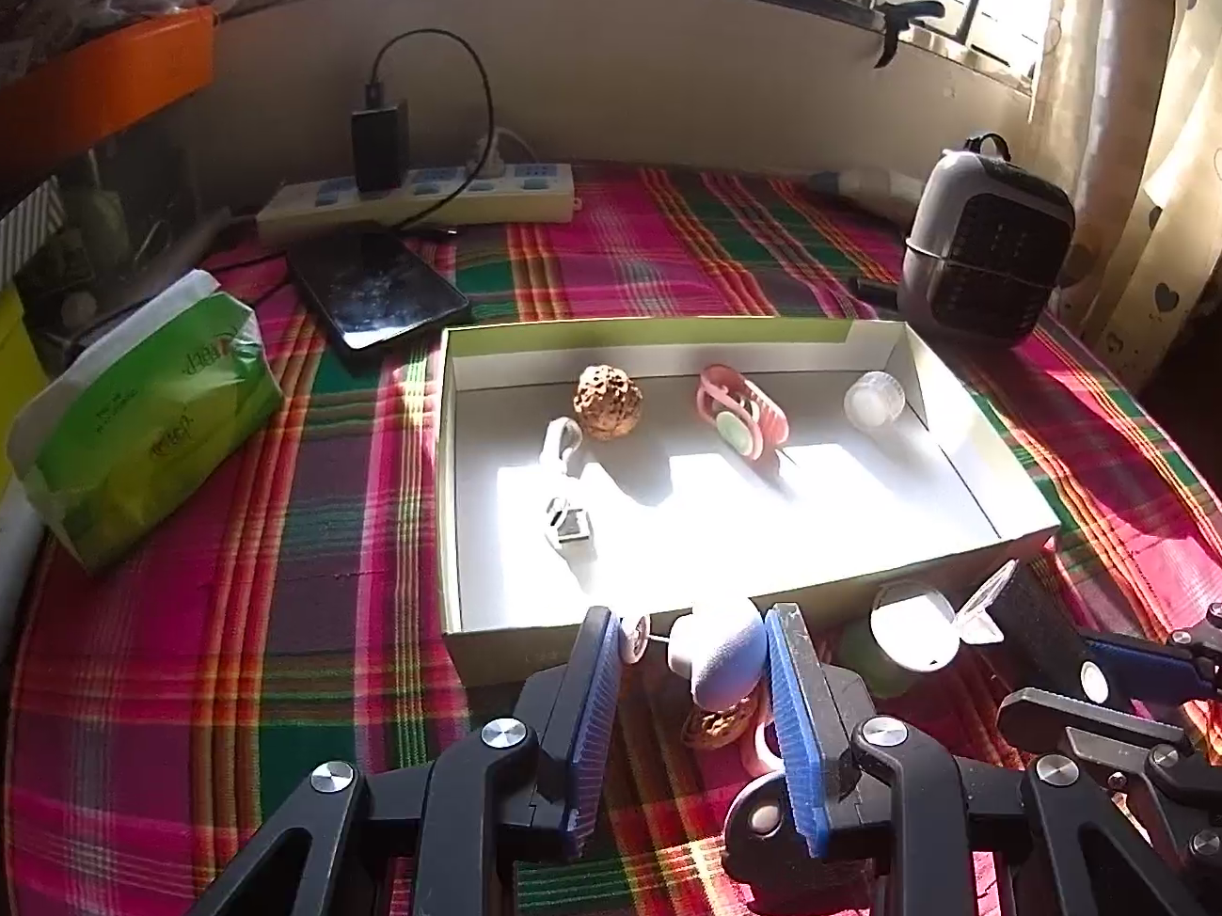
Prompt: Working up from the photo's lower edge, would the white lid be met sooner than the phone?
Response: Yes.

Prompt: Is the white lid's center x pixel coordinate greater than the power strip's?
Response: Yes.

Prompt: If this shot were displayed mirrored, like a selfie preview, is the white lid on the right or left of the phone?
Response: Left.

Prompt: If my eyes are on the power strip and I'm where the camera is, should I glance left or right to spot the pink carabiner?
Response: Right.

Prompt: With the photo rotated by two full turns, is the phone to the right or left of the metal clip?
Response: Left.

Prompt: Is the claim 'the power strip is nearer the camera than the walnut' true?
Response: No.

